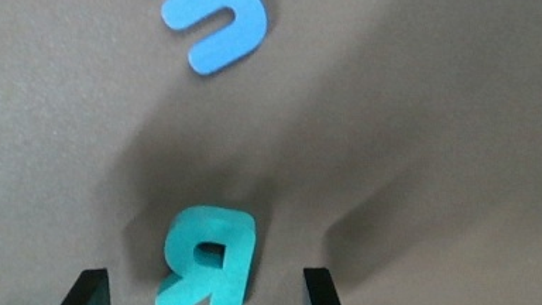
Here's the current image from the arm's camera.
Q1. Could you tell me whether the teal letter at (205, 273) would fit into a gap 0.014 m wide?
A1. No.

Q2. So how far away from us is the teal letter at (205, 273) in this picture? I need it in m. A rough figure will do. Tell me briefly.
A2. It's about 0.16 m away.

